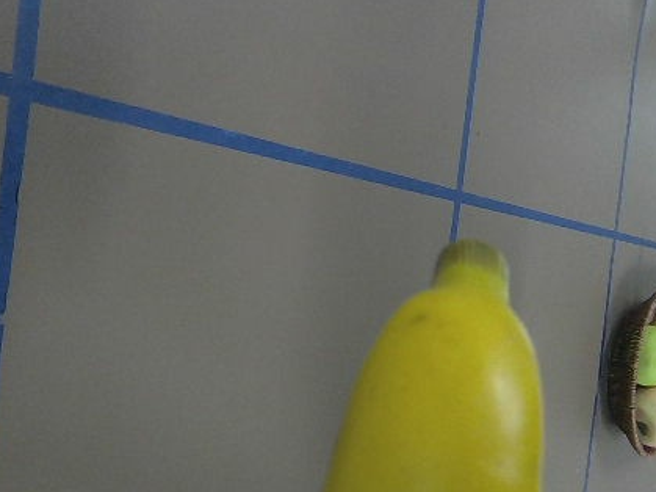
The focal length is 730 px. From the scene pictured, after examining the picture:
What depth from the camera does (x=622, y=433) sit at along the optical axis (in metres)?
1.027

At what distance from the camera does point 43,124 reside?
0.325 meters

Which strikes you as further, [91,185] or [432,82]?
[432,82]

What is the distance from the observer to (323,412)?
1.659ft

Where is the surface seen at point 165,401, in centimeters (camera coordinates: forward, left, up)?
(39.6, 9.0, -8.6)

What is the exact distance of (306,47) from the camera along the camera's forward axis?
1.494 ft

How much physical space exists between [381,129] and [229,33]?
155mm

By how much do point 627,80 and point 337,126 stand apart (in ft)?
1.835

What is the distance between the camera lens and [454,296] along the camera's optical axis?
13.9cm

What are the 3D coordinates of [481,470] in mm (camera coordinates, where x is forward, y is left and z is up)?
(118, -25, -36)

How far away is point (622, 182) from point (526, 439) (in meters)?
0.877

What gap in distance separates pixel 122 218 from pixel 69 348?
6.9cm

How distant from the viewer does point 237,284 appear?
430mm

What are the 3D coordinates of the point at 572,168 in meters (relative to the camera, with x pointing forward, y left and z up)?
(0.802, -0.263, 0.084)

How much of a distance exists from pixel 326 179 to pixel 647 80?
0.653 meters

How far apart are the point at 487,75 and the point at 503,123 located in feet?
0.166

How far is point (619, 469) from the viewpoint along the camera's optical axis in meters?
1.030

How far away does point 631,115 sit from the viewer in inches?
36.56

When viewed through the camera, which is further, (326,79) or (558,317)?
(558,317)

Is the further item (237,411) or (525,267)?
(525,267)

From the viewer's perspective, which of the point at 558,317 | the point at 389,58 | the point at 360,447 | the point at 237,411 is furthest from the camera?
the point at 558,317

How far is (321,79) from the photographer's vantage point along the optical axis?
18.52 inches

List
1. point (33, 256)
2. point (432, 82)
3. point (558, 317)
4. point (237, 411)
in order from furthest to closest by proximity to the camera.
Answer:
point (558, 317), point (432, 82), point (237, 411), point (33, 256)
